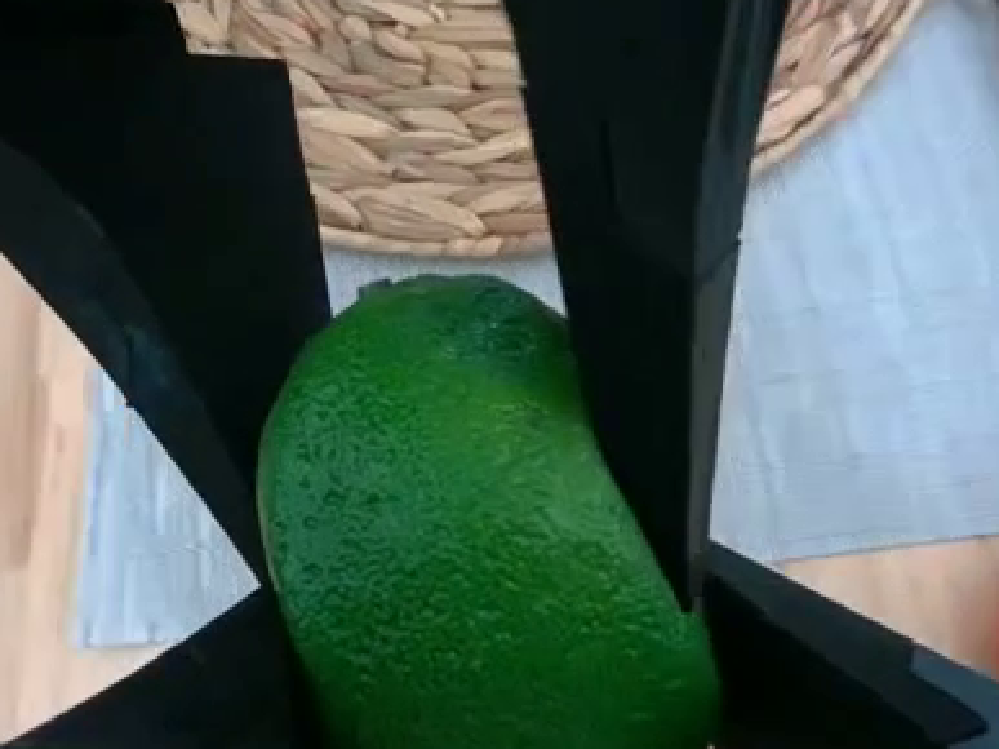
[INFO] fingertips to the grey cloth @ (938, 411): 0.23 m.
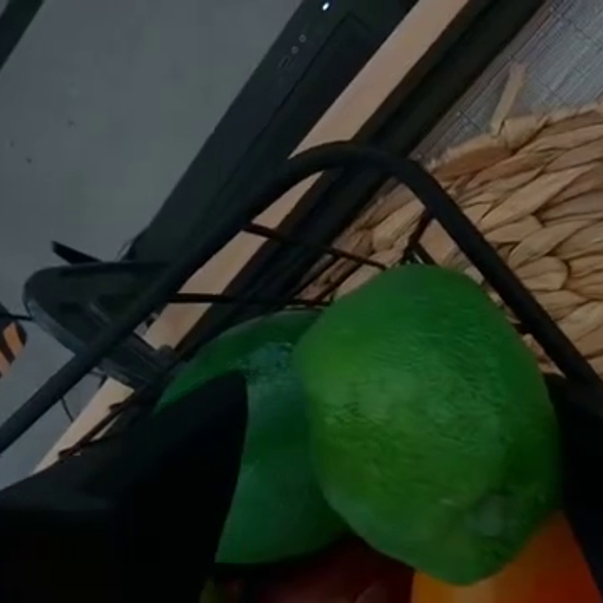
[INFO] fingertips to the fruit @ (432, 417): 0.03 m.
